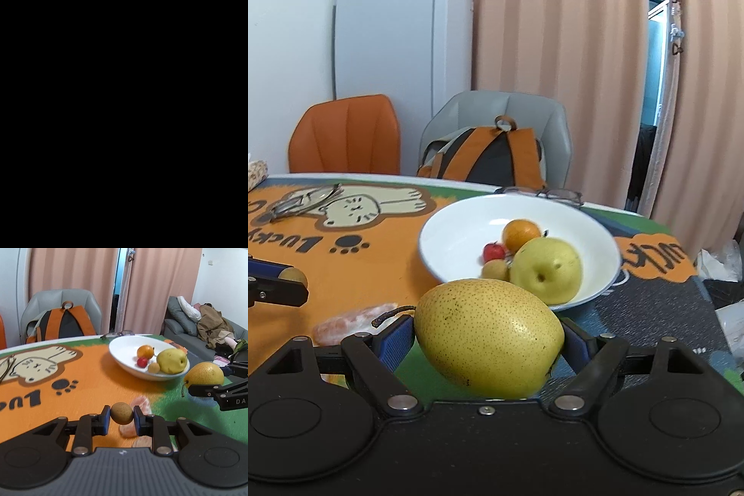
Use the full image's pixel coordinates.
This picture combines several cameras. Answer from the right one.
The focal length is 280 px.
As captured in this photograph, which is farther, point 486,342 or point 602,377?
point 486,342

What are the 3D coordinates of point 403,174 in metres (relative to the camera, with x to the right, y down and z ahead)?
(-0.370, -0.298, 1.083)

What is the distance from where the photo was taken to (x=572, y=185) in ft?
4.924

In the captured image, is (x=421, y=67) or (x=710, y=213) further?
(x=710, y=213)

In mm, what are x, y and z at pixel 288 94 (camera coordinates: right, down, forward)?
(-784, -592, 751)

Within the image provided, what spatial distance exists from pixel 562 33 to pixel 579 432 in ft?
5.084

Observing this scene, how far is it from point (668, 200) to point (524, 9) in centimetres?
129.8

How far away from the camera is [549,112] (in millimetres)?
749

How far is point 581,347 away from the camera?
9.9 centimetres

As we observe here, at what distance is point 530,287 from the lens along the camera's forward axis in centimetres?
21.2

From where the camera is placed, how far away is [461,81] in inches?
45.56

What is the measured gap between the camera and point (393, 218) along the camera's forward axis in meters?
0.382

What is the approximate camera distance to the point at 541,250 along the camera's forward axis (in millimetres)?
218

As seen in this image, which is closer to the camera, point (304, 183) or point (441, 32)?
point (304, 183)

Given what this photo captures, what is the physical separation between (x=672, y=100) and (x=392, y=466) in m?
1.612

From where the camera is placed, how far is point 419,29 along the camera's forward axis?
0.819 metres

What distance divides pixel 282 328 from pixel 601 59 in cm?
154.9
